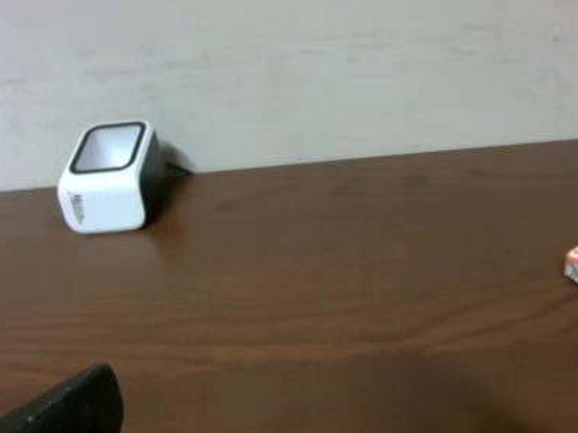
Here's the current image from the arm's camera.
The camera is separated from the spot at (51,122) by 62 cm.
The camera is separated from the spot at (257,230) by 50 cm.
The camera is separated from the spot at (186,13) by 54 cm.
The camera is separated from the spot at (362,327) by 35 cm.
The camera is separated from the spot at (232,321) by 38 cm.
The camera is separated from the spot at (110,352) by 37 cm.
